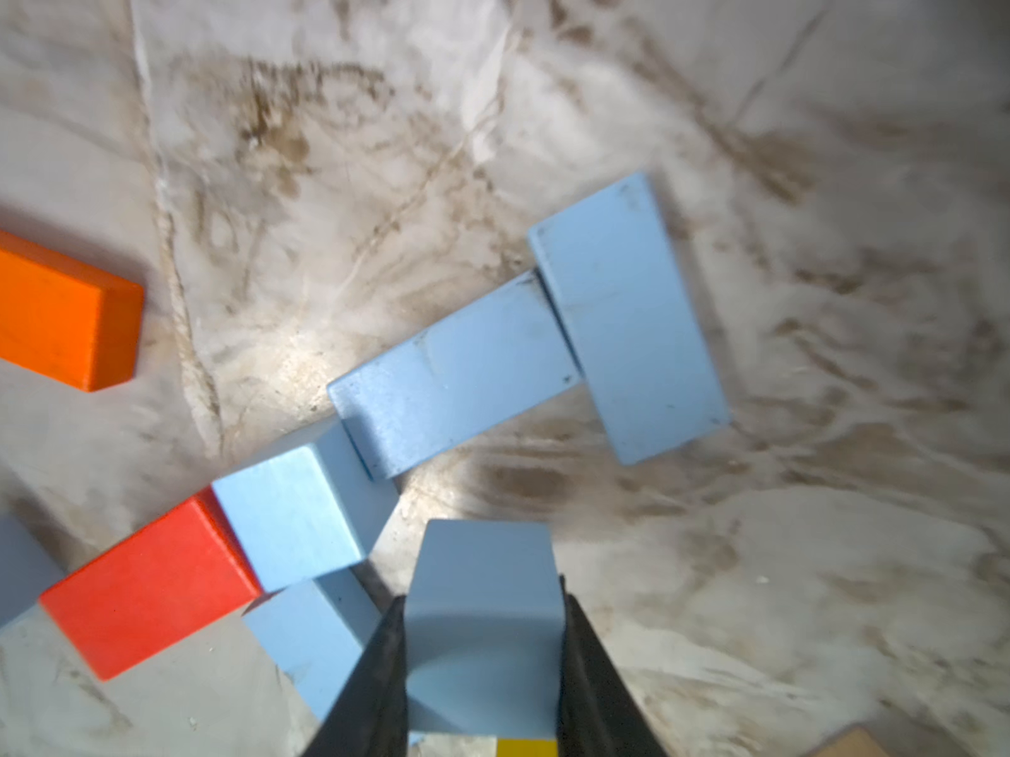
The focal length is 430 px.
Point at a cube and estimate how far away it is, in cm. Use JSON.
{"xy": [293, 518], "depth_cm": 10.1}
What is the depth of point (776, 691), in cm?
13.2
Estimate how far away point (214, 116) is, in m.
0.113
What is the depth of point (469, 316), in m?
0.103
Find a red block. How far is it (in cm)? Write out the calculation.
Pixel: (149, 590)
Opposite edges: (121, 542), (184, 638)
Size in pixels = √((184 - 121)² + (638 - 542)²) = 115 px
Physical size ≈ 2.8 cm
Depth = focal length × physical size / size in pixels = 430 × 2.8 / 115 = 10.5 cm
